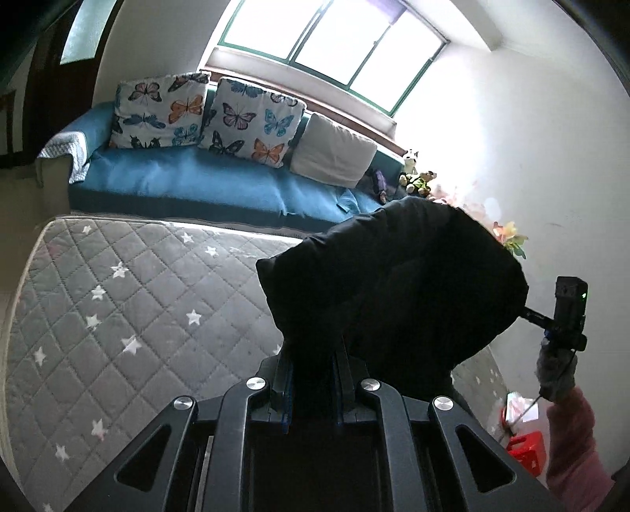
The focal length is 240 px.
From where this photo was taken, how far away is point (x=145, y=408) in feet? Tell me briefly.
Close to 0.7 feet.

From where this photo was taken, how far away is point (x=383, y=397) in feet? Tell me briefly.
Close to 0.2 feet.

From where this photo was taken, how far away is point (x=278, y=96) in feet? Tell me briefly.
Close to 4.3 feet.

